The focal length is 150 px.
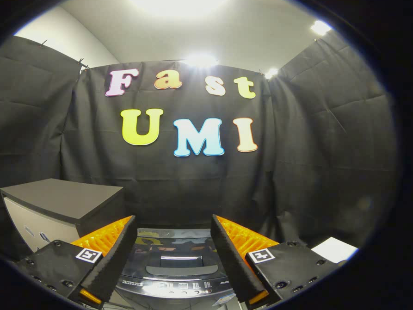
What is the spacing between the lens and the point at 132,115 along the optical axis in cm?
98.3

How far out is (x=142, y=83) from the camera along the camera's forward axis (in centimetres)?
103.0

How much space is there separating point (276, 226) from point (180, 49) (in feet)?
10.658

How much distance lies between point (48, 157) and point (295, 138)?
1.713 metres

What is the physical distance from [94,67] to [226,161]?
152.2cm

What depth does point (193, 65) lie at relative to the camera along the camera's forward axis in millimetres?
1144

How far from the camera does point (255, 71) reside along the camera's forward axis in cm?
131.1

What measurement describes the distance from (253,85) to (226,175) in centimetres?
97.6

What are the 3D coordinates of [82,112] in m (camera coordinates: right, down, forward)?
(-0.902, -0.382, 0.803)

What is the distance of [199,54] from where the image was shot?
2.338 meters

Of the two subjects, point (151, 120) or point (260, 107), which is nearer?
point (151, 120)

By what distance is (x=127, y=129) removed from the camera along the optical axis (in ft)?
3.154

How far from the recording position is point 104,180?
86.0 centimetres

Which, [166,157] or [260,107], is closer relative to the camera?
[166,157]

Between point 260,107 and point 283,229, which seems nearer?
point 283,229

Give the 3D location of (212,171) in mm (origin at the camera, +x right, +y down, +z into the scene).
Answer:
(43, 127, 1025)

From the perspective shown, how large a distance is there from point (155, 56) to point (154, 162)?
2.757m

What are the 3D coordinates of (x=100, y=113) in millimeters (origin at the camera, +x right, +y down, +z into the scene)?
(-768, -372, 880)

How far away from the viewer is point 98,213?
0.842ft

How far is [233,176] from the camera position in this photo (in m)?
1.052

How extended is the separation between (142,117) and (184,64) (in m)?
0.711
